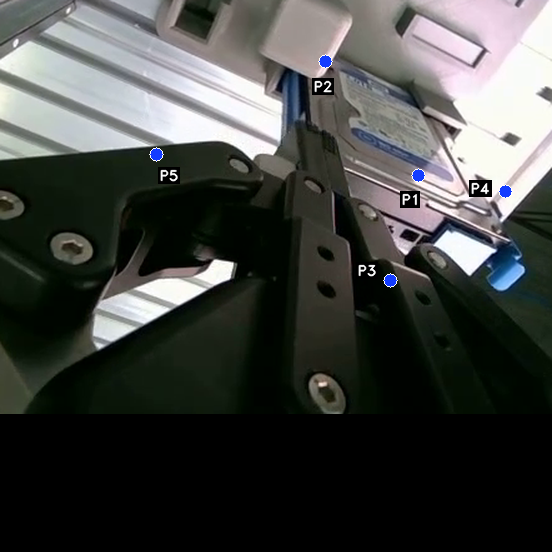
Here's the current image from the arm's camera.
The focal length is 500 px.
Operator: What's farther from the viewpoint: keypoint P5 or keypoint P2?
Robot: keypoint P2
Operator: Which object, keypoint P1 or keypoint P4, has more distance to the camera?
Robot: keypoint P4
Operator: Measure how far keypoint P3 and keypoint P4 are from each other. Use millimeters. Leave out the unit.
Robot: 333
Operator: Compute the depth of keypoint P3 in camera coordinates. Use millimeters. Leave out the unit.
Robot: 99
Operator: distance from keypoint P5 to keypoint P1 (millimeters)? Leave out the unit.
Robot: 152
